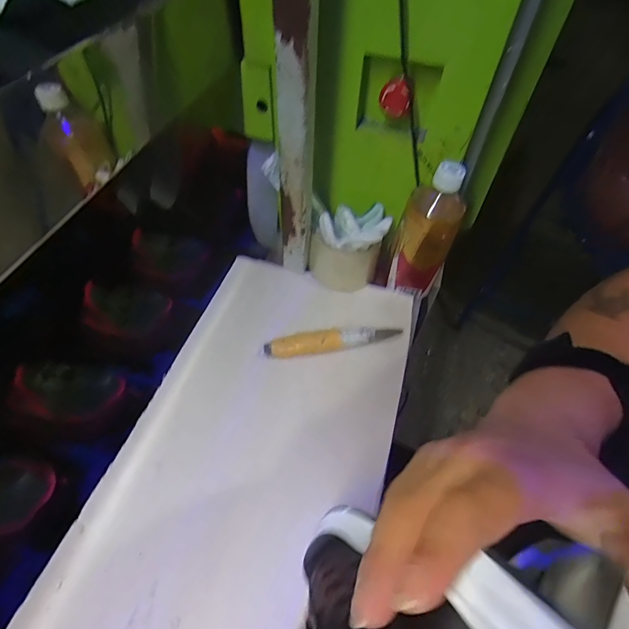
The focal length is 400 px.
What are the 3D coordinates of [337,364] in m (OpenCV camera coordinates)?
(0.028, 0.059, 0.475)

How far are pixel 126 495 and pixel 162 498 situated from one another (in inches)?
1.29

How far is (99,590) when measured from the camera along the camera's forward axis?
33.3cm

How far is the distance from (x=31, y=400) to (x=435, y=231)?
1.575 ft

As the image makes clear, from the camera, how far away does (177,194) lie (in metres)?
0.628

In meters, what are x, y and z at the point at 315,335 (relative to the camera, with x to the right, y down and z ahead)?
(0.001, 0.025, 0.473)

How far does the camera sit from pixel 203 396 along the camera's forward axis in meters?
0.440

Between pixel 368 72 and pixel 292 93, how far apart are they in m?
0.114

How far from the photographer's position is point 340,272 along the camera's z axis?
581 millimetres

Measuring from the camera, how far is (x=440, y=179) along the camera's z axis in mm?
432

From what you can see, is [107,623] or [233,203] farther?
[233,203]

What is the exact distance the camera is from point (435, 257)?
1.614 ft

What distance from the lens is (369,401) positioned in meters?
0.456

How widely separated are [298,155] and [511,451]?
0.341 meters

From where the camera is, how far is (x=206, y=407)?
0.437 m

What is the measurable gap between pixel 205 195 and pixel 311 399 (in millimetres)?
374

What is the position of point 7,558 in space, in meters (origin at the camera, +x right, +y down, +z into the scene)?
(-0.303, 0.241, 0.395)

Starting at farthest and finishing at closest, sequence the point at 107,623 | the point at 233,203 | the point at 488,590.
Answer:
the point at 233,203
the point at 107,623
the point at 488,590

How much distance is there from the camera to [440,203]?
452 millimetres

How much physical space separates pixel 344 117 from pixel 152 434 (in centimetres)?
41.4

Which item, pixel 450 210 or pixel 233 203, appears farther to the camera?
pixel 233 203

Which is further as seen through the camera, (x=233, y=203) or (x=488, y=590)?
(x=233, y=203)

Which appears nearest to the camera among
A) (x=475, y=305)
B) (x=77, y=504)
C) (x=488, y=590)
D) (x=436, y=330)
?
(x=488, y=590)
